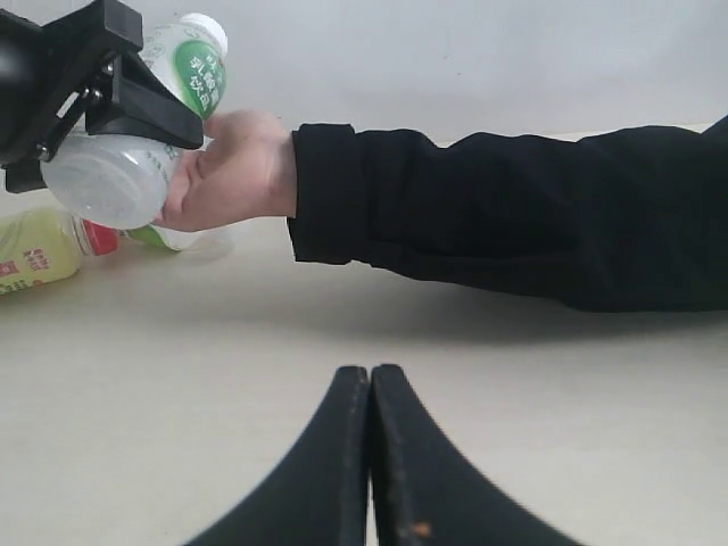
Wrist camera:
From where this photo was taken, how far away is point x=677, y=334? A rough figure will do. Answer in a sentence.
The distance between the lens and point x=677, y=334 is 0.38 m.
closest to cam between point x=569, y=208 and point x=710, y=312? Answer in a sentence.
Of point x=569, y=208 and point x=710, y=312, the camera is closer to point x=569, y=208.
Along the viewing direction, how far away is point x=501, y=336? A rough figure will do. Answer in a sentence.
From the lens, point x=501, y=336 is about 0.38 m away.
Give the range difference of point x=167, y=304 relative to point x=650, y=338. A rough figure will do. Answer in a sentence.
The extra depth of point x=167, y=304 over point x=650, y=338 is 0.06 m.
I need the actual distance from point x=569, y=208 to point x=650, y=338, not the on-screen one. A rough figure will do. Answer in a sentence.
A string stretched from point x=569, y=208 to point x=650, y=338 would measure 0.12 m.
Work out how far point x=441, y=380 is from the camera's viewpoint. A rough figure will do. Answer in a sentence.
The distance from the camera to point x=441, y=380 is 0.35 m.
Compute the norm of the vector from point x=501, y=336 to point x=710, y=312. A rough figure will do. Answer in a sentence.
In the real scene, point x=501, y=336 and point x=710, y=312 are separated by 0.15 m, point to point.
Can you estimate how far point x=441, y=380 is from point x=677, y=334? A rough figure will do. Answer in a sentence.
The straight-line distance between point x=677, y=334 and point x=441, y=380 is 0.16 m.
